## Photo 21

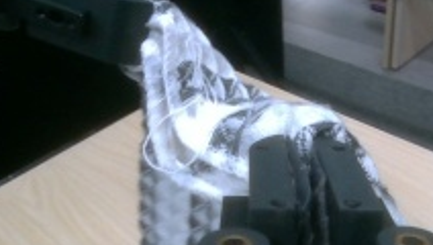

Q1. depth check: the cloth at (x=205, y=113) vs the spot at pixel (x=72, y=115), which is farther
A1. The spot at pixel (x=72, y=115), it's more distant.

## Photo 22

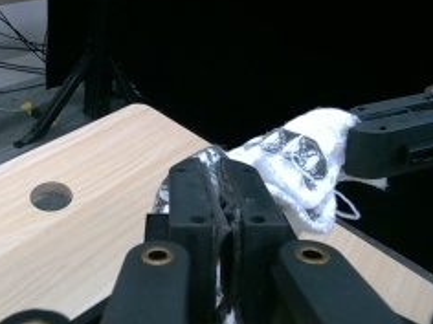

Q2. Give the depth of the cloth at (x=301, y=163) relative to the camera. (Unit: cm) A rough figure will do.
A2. 16 cm or so.

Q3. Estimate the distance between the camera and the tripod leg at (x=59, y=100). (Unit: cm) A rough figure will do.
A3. About 141 cm from the camera.

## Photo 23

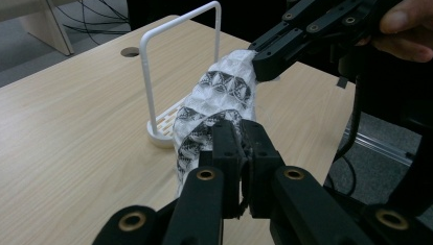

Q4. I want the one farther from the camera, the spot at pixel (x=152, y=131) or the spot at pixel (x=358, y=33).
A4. The spot at pixel (x=152, y=131) lies farther out.

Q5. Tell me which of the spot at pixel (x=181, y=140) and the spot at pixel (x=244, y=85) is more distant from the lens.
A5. I'd go with the spot at pixel (x=244, y=85).

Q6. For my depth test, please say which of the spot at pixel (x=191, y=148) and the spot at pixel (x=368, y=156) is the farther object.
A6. I think the spot at pixel (x=368, y=156).

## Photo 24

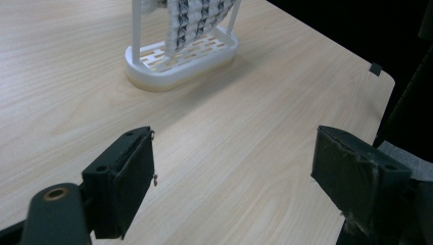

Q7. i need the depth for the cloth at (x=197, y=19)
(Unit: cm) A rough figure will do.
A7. 21 cm from the camera.

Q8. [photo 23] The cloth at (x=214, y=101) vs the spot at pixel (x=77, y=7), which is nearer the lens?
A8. the cloth at (x=214, y=101)

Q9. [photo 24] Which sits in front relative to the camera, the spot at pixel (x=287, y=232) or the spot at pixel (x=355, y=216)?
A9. The spot at pixel (x=355, y=216) is closest.

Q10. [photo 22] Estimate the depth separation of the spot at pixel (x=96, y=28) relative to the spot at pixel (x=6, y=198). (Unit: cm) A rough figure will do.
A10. Just about 89 cm.

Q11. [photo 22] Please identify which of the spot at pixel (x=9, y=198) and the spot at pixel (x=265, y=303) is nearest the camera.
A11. Going with the spot at pixel (x=265, y=303).

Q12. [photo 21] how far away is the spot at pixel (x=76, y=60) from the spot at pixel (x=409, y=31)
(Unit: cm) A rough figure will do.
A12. My estimate is 128 cm.

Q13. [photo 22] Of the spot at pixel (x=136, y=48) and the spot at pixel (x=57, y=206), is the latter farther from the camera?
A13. No.

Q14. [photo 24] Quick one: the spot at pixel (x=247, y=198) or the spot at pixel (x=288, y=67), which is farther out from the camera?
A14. The spot at pixel (x=288, y=67), by depth.

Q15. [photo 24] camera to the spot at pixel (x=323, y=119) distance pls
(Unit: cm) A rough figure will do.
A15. About 30 cm from the camera.

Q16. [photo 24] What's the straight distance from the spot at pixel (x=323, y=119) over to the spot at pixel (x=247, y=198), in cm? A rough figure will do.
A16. 17 cm

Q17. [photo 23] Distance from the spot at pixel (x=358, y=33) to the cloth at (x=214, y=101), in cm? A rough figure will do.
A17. Best guess: 11 cm.

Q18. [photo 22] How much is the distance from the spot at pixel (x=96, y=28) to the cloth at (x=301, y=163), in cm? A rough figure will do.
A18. Somewhere around 134 cm.

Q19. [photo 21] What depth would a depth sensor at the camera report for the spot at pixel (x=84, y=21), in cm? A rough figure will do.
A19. The spot at pixel (x=84, y=21) sits about 15 cm away.

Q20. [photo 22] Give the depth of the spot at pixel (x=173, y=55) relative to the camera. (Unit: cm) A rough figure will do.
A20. Maybe 129 cm.

